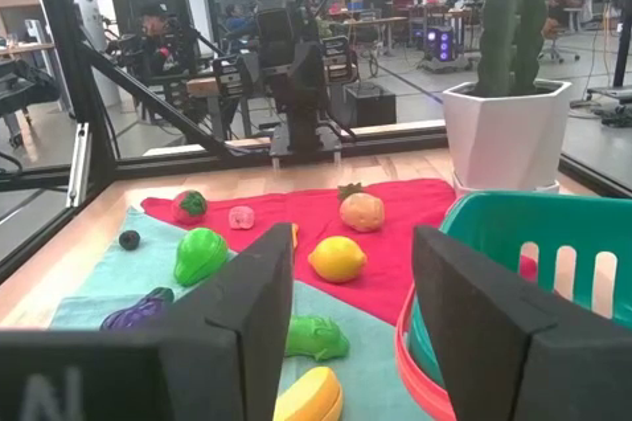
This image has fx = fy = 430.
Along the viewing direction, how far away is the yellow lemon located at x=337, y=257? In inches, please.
15.9 inches

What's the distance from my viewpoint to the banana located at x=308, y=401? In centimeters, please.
25.9 centimeters

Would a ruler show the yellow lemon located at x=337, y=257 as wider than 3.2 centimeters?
yep

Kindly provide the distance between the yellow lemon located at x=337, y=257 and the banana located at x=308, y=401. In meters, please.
0.160 meters

